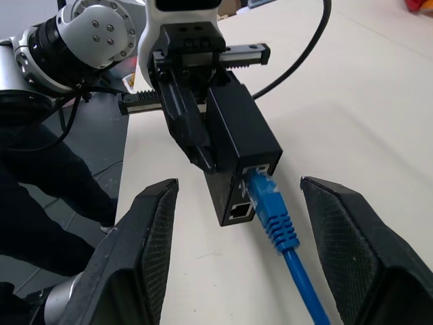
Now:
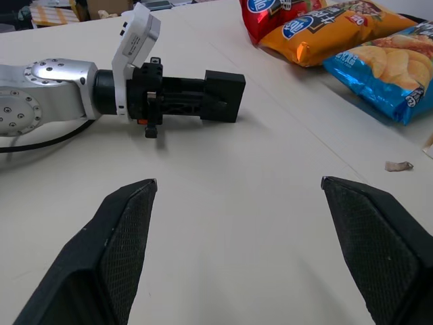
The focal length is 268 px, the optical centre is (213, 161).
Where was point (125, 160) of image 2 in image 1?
hidden
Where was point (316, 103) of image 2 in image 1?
out of view
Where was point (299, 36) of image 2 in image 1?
out of view
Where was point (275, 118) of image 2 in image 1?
out of view
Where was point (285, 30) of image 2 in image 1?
out of view
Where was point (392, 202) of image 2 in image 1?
on the gripper
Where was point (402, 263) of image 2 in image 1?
on the gripper
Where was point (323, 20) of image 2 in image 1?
out of view
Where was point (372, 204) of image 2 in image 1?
on the gripper
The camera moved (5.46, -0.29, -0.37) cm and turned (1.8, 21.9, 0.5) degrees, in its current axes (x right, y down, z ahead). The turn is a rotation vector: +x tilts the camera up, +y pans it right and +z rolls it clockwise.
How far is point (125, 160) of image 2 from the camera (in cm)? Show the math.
In image 1: hidden, so can't triangulate
Depth by eye ≈ 29.1 cm
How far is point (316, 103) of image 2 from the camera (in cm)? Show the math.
In image 1: out of view, so can't triangulate
Depth by eye ≈ 38.1 cm
